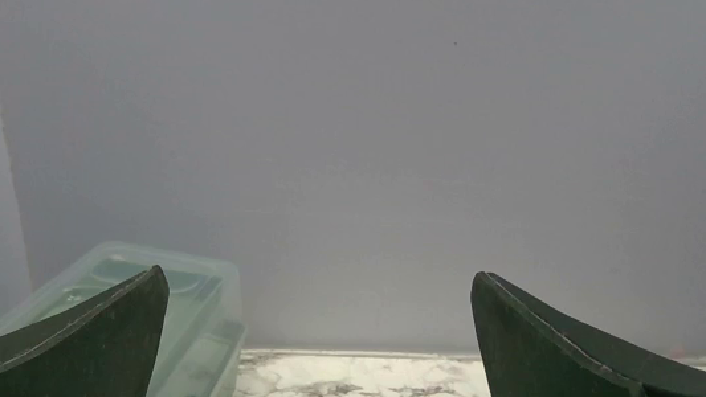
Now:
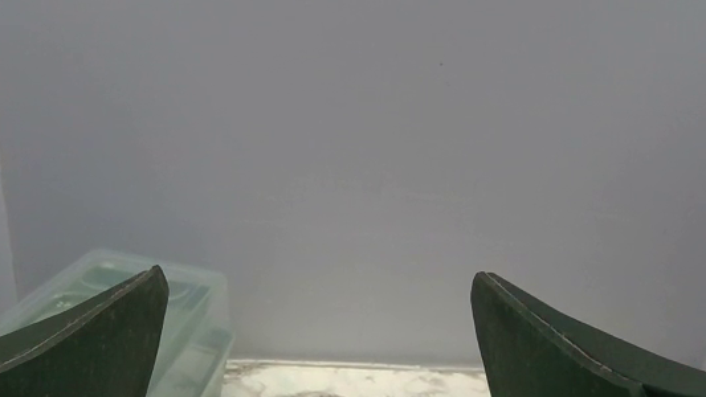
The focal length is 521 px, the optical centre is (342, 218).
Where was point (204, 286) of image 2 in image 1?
[216, 277]
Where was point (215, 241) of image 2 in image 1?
[227, 231]
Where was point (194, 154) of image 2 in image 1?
[202, 143]
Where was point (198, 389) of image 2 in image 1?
[211, 381]
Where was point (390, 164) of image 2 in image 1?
[403, 149]
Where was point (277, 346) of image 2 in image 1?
[292, 335]
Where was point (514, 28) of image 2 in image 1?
[532, 3]
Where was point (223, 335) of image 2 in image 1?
[236, 326]
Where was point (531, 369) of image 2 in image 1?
on the gripper
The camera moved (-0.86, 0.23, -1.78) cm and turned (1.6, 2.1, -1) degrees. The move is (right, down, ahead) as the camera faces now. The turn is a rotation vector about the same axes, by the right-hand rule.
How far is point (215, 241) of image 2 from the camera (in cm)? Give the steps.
Same point in image 1: (227, 231)
Lens distortion: small
Without the rotation = (227, 231) rotated by (-1.6, -2.1, 1) degrees = (206, 244)
Parallax in x = 206 - 215 = -9 px, too small to triangulate
Depth ~ 76.2 cm
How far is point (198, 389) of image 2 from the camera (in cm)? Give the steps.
Same point in image 1: (211, 381)
Lens distortion: small
Without the rotation = (211, 381) rotated by (-1.6, -2.1, 1) degrees = (186, 396)
Parallax in x = 186 - 198 = -12 px
Pixels from centre = 186 - 342 = -156 px
Depth = (focal length * move right - pixels from centre * move ahead) / parallax = (521 * (-0.86) - (-156) * (-1.78)) / (-12) = (-448.06 - 277.68) / (-12) = -725.74 / (-12) = 60.5 cm
